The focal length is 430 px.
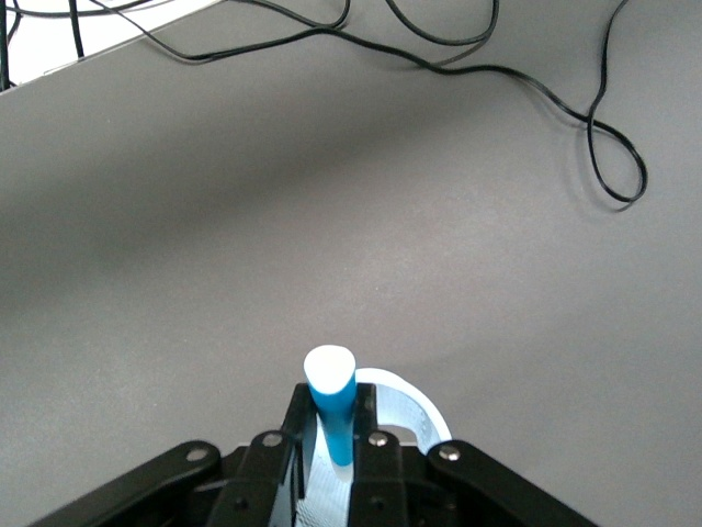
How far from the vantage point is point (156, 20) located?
38.0cm

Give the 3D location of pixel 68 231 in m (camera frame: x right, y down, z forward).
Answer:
(-0.232, -0.028, 0.341)

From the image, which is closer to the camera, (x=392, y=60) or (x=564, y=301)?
(x=564, y=301)

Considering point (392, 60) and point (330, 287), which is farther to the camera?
point (392, 60)

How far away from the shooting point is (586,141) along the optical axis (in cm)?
33.9

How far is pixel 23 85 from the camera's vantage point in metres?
0.372

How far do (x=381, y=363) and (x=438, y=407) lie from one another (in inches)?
1.99

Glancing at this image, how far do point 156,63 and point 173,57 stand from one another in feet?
0.053

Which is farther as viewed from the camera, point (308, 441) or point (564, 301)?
point (564, 301)

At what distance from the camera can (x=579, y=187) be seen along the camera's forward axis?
33.1cm

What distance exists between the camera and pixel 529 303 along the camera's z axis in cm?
31.4

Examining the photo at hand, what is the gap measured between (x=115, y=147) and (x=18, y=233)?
10.4 centimetres

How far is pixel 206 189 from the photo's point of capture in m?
0.344

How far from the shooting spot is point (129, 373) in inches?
12.41

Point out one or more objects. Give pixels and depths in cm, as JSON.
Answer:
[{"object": "blue marker", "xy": [330, 412], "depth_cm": 13.9}]

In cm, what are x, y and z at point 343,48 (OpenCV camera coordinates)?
(-0.9, -18.8, 36.6)

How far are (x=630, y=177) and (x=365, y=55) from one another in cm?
23.8

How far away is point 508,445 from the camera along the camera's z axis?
11.58 inches
